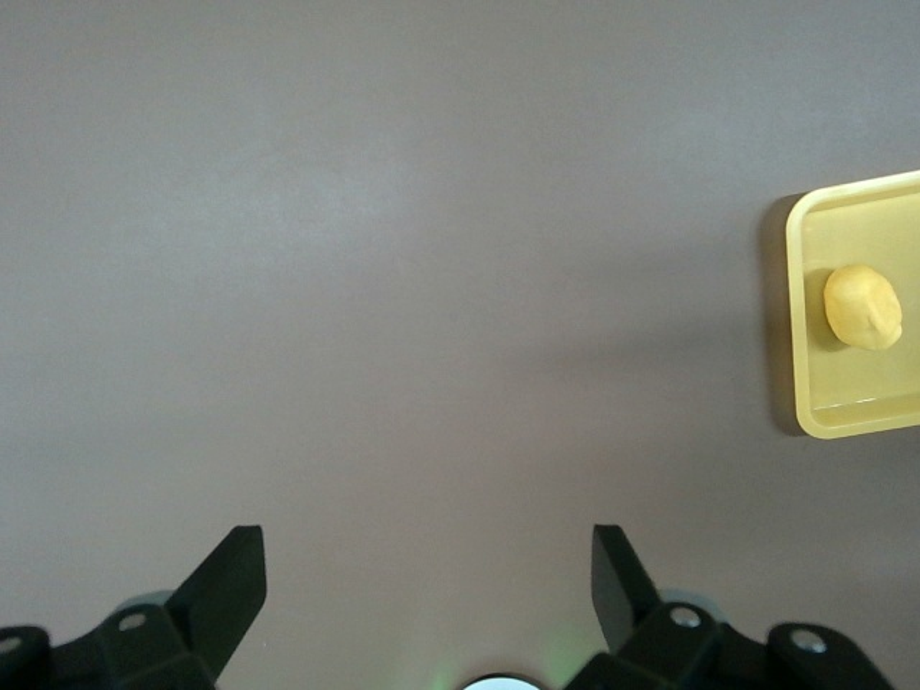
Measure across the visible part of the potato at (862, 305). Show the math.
Real span ≈ 8.3 cm
Edge pixels: (862, 265), (862, 348)
Apparent span = 348 − 265 = 83 px
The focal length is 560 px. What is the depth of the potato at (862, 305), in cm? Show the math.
Distance = focal length × real span / apparent span = 560 × 8.3 / 83 = 56.0 cm
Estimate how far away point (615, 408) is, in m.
0.616
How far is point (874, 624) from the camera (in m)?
0.654
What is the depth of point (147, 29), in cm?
55.6
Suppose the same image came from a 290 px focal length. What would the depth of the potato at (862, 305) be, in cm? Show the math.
Distance = focal length × real span / apparent span = 290 × 8.3 / 83 = 29.0 cm
